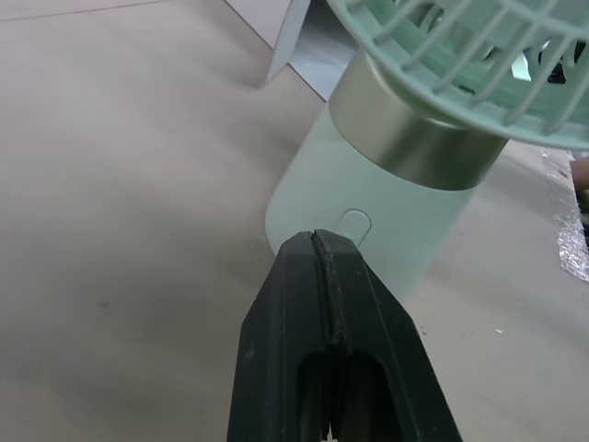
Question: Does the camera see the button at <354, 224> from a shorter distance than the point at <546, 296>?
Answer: yes

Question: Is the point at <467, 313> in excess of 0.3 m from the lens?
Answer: no

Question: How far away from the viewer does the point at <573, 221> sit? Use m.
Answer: about 0.284 m

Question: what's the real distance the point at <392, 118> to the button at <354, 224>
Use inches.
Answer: about 1.6 in

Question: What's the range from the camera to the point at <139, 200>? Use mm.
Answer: about 152 mm

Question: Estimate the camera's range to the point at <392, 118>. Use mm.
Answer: about 117 mm

